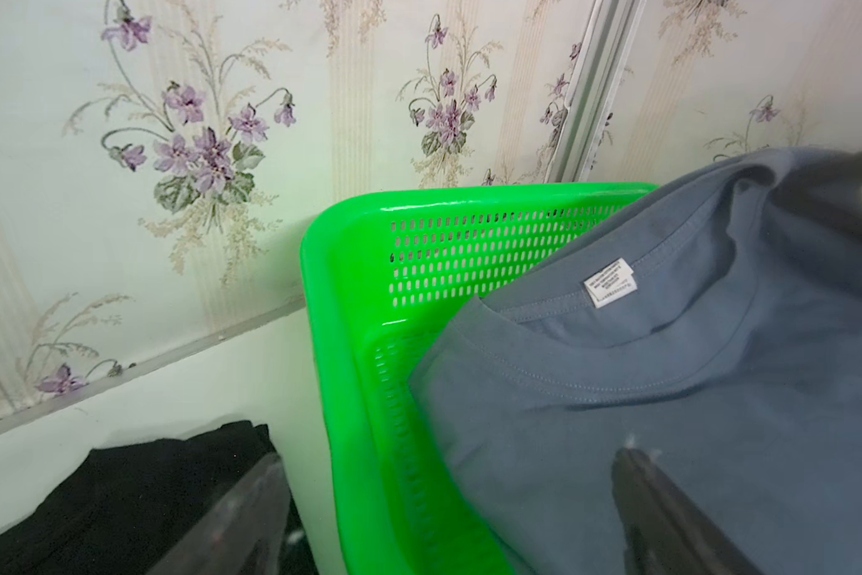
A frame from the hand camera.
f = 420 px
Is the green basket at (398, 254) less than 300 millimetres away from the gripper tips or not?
yes
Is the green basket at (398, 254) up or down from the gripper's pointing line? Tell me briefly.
It's down in the gripper's frame.
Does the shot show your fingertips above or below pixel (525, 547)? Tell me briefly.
In the shot, the fingertips are above pixel (525, 547).
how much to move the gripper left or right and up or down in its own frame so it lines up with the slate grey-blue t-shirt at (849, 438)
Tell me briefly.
Move the gripper 188 millimetres right and 85 millimetres down.
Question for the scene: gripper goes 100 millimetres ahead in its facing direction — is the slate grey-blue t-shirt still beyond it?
no
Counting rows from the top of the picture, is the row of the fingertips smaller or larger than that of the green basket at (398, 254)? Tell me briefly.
The row number is larger for the fingertips.
